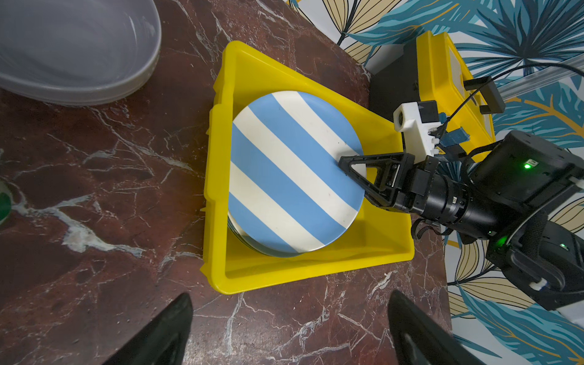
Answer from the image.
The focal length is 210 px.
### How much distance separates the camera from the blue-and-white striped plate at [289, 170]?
Approx. 0.28 metres.

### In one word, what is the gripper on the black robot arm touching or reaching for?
Plate

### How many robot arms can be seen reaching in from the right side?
Just one

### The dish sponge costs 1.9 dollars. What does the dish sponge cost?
1.9 dollars

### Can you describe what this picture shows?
A black robot arm reaches over a yellow bin holding a striped plate, on a dark reddish marbled surface with a greyish bowl nearby.

